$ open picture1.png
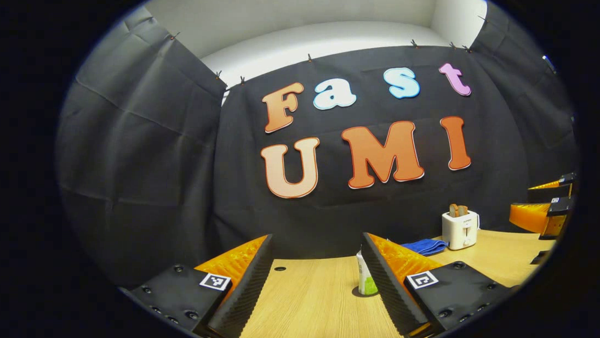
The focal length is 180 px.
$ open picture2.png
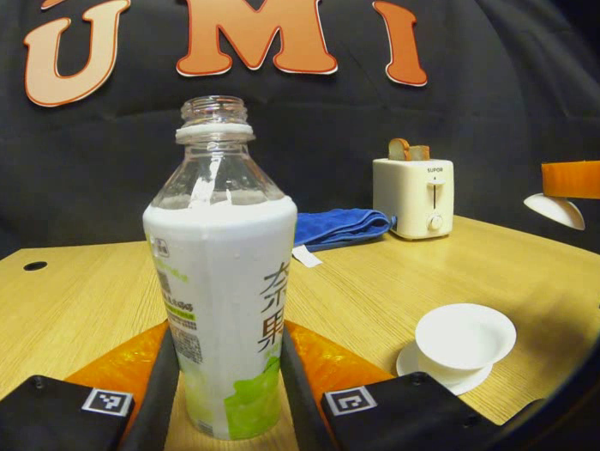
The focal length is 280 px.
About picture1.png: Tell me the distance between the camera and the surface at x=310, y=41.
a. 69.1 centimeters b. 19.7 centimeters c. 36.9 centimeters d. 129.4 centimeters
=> d
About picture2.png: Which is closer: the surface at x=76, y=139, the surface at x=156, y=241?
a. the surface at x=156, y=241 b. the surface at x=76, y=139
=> a
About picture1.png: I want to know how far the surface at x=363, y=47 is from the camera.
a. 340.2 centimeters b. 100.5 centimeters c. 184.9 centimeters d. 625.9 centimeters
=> b
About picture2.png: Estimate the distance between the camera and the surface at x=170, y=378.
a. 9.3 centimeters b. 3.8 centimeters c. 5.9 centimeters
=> a
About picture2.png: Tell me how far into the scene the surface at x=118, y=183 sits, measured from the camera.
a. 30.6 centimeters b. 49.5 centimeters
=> b
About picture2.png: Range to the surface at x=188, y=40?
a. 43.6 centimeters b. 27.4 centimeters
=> a
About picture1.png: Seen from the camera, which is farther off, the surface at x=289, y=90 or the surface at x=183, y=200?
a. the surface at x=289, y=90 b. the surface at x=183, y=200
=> a
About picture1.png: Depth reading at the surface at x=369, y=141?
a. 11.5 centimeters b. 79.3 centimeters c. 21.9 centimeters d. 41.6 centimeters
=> b
